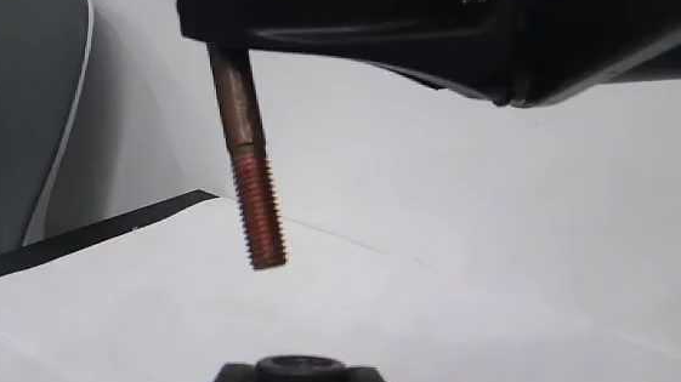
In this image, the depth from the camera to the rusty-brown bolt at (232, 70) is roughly 130mm.
